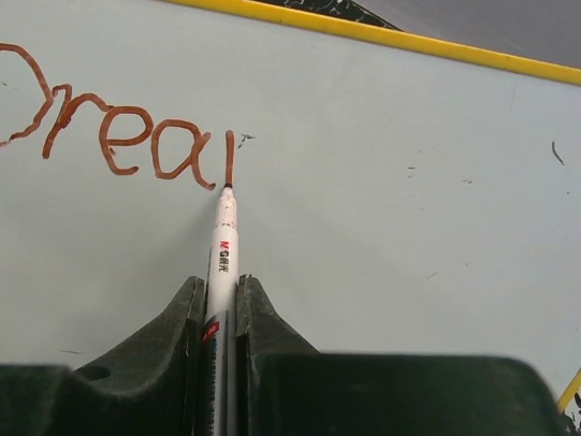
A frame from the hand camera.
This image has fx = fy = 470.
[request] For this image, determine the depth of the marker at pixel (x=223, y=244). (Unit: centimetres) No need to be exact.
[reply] 16 centimeters
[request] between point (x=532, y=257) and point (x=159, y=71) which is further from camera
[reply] point (x=532, y=257)
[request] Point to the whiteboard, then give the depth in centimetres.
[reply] (x=435, y=185), 21 centimeters
